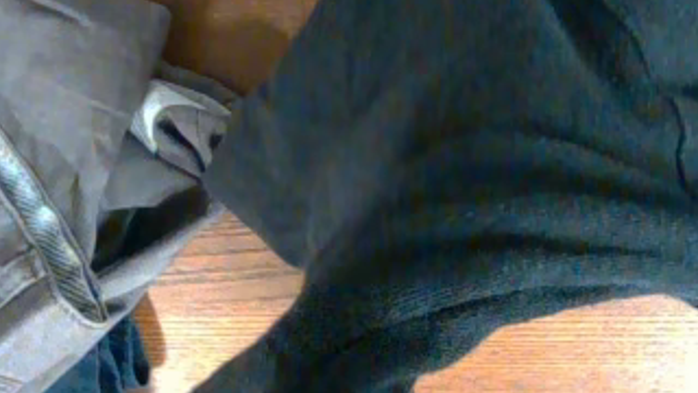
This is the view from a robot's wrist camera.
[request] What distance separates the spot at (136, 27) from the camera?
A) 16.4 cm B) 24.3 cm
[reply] B
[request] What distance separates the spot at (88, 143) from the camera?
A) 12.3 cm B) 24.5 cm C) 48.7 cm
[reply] B
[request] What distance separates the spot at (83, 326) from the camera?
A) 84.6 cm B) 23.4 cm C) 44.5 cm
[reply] B
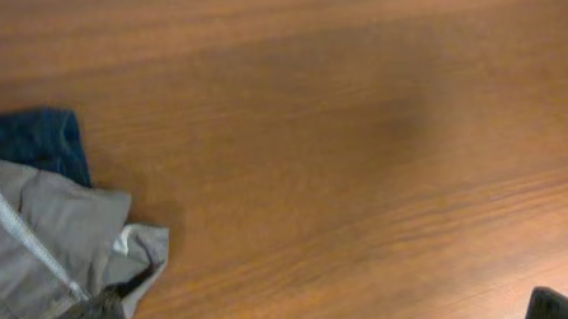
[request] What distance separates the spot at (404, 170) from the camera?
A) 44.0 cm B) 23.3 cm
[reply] A
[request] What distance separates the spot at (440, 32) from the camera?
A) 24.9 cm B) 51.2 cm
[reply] B
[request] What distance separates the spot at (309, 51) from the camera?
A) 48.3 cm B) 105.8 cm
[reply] A
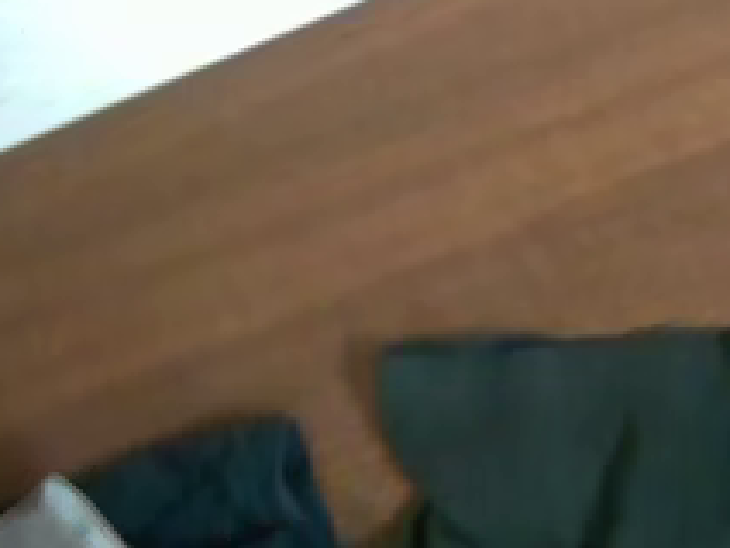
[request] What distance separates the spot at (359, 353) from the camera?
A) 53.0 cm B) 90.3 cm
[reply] A
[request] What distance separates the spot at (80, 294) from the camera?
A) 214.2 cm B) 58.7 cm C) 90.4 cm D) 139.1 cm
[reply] B
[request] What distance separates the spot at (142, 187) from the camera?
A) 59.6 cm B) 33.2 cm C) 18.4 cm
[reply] A
